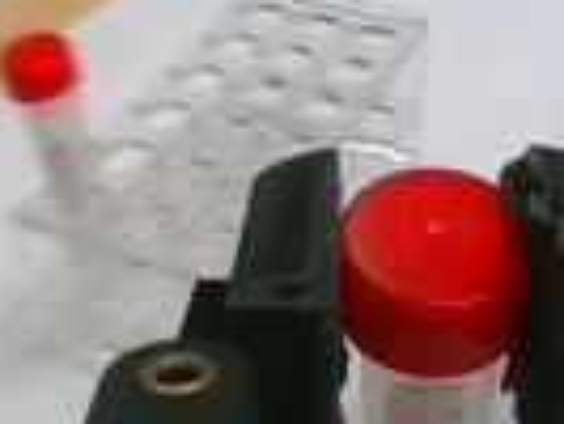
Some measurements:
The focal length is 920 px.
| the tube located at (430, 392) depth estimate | 9.0cm. |
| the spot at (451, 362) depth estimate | 8.7cm. |
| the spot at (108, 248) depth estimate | 27.7cm. |
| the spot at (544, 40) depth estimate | 46.4cm. |
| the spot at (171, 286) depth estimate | 28.9cm. |
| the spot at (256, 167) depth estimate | 30.4cm. |
